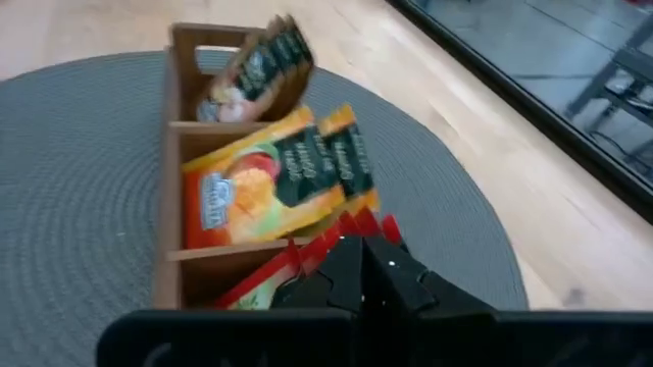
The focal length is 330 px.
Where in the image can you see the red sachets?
(329, 243)

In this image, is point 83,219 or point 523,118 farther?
point 523,118

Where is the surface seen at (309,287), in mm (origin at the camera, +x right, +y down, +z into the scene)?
(-4, 21, 69)

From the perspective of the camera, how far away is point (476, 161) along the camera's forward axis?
277mm

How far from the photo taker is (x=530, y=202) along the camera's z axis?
254 mm

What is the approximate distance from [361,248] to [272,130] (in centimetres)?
9.4

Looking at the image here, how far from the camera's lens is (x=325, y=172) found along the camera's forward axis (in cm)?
14.7

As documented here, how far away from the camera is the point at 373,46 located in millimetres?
393

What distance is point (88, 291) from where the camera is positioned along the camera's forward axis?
148 millimetres

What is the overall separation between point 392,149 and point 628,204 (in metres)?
0.207

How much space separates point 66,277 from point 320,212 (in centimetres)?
12.0

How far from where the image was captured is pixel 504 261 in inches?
8.23

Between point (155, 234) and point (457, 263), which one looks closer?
point (155, 234)

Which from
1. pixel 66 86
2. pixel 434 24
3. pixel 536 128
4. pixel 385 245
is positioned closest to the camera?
pixel 385 245

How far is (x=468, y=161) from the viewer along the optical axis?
0.901ft

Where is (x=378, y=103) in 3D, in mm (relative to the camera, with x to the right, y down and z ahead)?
(42, -74, 304)

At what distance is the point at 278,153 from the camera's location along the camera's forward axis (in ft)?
0.512

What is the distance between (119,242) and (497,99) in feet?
1.219
